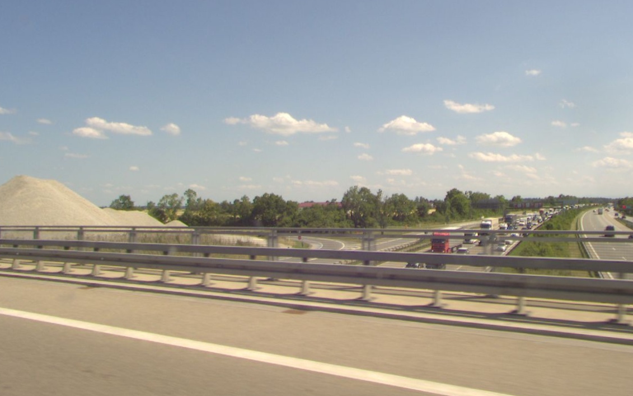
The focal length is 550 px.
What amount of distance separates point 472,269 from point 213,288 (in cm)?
529

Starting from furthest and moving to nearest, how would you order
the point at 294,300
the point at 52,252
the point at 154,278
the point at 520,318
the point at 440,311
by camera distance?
the point at 52,252 > the point at 154,278 > the point at 294,300 > the point at 440,311 > the point at 520,318

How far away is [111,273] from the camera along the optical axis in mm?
14190

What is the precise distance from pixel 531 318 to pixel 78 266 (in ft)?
42.3

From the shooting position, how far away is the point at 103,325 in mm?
8047

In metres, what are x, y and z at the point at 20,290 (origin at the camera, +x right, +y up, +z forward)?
(-6.25, -1.91, 11.92)

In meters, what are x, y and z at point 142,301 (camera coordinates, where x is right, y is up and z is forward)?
(-3.22, -1.86, 10.35)

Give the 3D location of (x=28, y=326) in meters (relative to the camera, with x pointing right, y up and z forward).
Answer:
(-4.09, -1.77, 8.00)

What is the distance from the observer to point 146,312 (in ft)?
29.8

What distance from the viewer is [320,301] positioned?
951cm

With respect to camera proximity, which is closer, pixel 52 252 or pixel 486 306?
pixel 486 306

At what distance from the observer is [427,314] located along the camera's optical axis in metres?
8.16

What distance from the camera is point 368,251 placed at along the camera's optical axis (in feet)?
35.0

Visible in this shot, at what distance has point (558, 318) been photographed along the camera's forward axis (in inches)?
297

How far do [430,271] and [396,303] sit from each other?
3.45 ft

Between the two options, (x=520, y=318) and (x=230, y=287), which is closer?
(x=520, y=318)

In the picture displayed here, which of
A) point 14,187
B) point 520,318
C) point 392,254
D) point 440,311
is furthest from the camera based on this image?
point 14,187

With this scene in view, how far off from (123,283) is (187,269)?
180cm

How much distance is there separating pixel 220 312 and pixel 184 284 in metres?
3.28

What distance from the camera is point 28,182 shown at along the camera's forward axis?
267 feet

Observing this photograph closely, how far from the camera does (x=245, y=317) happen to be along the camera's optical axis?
8.54m

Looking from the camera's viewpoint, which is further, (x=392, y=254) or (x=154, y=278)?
(x=154, y=278)

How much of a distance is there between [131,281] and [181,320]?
16.1 feet
